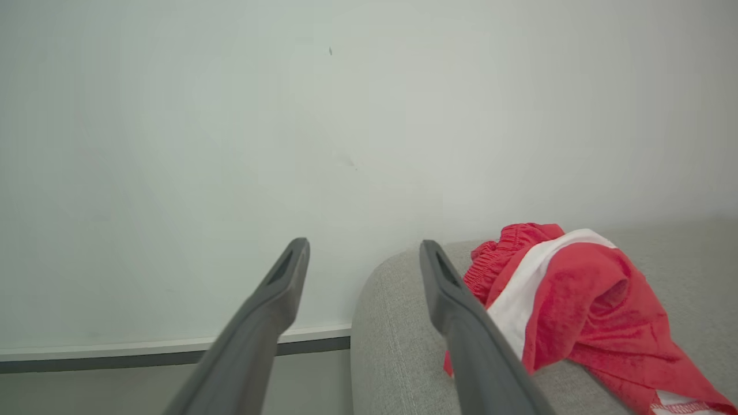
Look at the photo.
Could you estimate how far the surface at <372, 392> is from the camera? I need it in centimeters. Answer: 26.2 cm
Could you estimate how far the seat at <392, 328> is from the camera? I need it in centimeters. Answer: 28.7 cm
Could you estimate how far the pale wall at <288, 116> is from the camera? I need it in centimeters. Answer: 41.9 cm
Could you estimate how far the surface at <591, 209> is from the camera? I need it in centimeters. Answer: 55.7 cm
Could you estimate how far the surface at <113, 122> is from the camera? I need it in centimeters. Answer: 39.3 cm
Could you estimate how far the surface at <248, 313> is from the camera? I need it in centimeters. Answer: 7.6 cm
